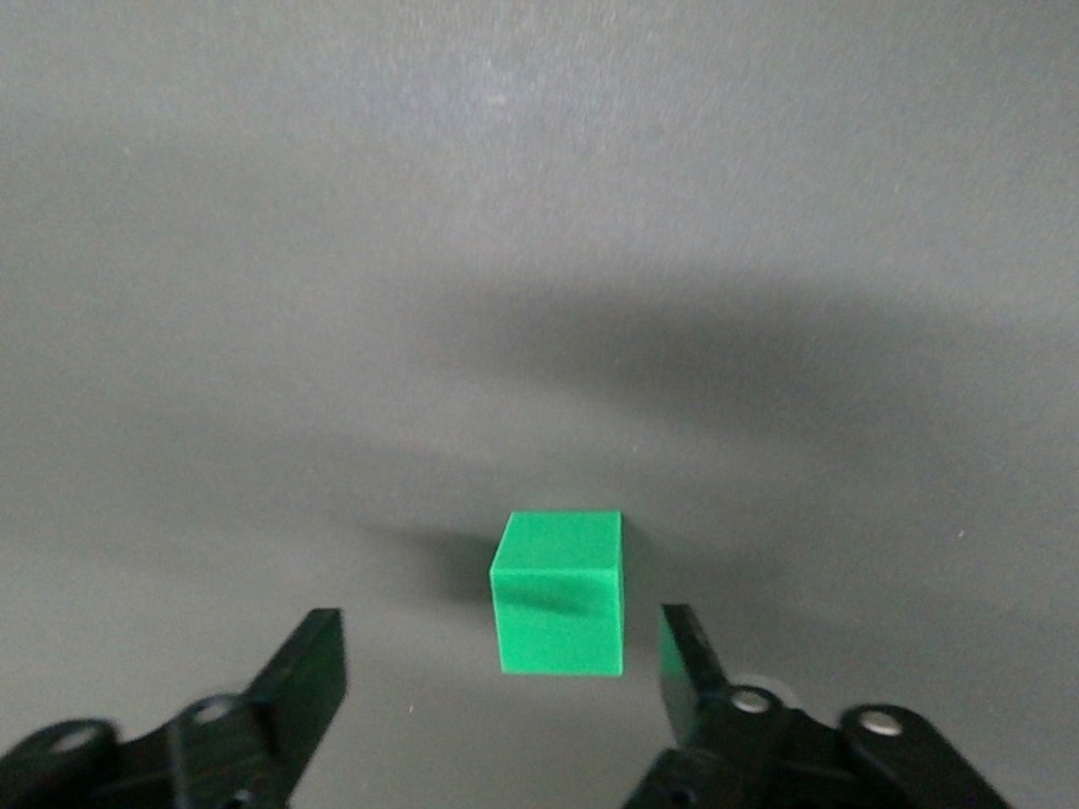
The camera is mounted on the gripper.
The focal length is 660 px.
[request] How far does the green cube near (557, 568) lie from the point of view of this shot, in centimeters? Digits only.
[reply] 17.4
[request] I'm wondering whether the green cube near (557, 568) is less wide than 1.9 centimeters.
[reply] No
